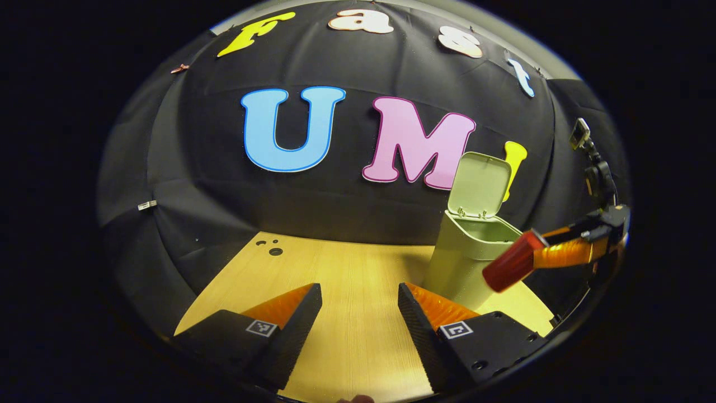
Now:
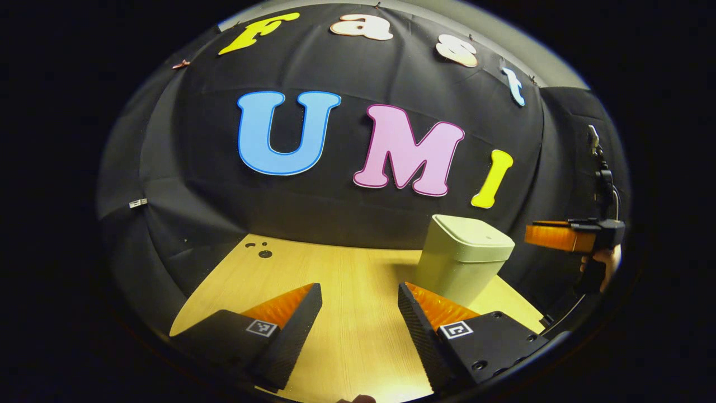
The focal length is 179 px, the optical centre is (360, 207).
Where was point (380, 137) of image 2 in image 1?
[388, 130]
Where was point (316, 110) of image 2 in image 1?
[321, 105]
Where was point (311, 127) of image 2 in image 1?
[317, 122]
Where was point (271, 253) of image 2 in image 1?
[281, 250]
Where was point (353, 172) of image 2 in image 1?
[362, 166]
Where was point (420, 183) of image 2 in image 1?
[432, 176]
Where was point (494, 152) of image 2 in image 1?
[507, 144]
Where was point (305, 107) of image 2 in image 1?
[309, 103]
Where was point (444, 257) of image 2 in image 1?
[457, 254]
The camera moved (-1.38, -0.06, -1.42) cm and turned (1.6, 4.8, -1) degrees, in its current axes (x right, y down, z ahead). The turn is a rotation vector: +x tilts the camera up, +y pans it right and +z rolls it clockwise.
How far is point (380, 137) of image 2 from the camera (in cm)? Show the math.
Same point in image 1: (388, 130)
Lens distortion: too large to triangulate
Depth by eye ≈ 49.6 cm
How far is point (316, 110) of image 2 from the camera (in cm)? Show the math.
Same point in image 1: (321, 105)
Lens distortion: too large to triangulate
Depth by eye ≈ 43.5 cm
